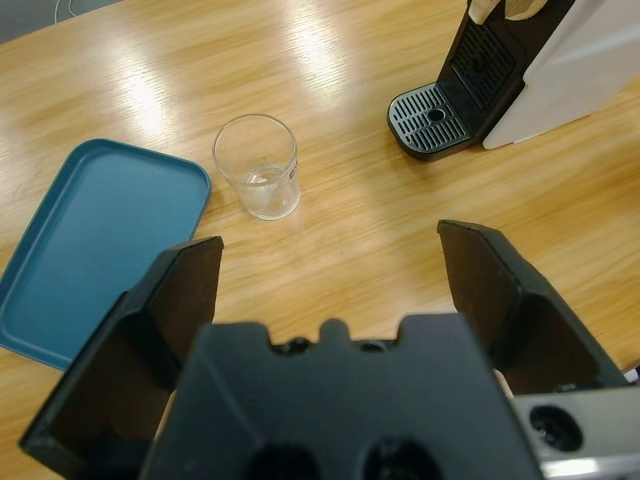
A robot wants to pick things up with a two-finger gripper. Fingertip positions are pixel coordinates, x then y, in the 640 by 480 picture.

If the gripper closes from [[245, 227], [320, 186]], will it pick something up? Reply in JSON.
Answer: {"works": false, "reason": "slips"}

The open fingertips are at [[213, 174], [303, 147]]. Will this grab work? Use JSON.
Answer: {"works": true}

